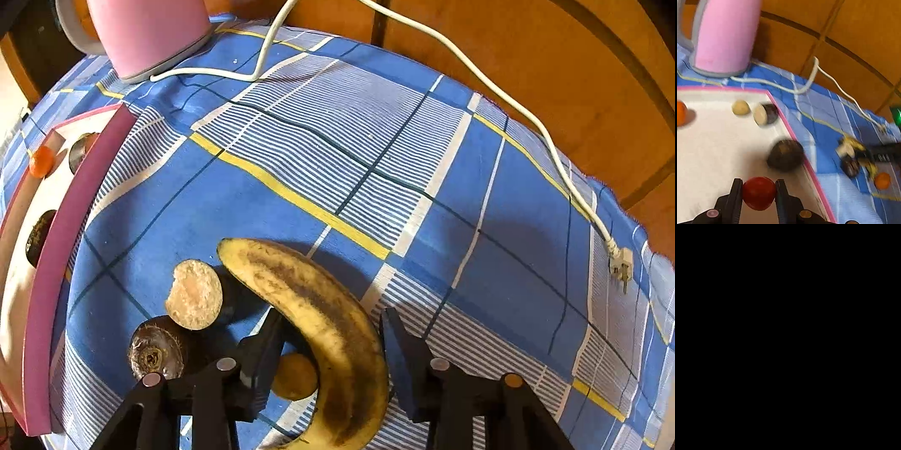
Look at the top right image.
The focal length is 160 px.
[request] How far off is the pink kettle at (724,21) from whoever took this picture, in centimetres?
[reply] 24.7 cm
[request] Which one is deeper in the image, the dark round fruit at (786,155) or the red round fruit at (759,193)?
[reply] The dark round fruit
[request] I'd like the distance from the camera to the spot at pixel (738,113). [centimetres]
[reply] 24.2 cm
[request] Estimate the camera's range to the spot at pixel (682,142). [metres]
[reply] 0.167 m
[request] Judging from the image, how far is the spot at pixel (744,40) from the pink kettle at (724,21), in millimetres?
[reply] 63 mm
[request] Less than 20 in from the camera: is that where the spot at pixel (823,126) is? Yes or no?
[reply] Yes
